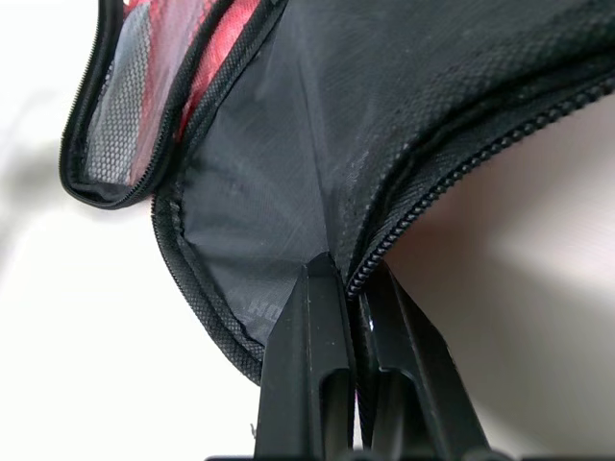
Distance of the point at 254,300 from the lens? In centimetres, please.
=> 12.0 cm.
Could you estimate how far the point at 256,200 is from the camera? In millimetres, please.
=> 128 mm.
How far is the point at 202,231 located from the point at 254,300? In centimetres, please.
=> 4.2 cm.
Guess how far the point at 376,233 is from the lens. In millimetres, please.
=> 71 mm.
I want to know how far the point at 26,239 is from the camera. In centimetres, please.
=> 23.6 cm.
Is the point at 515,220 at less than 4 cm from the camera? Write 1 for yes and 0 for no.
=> 0
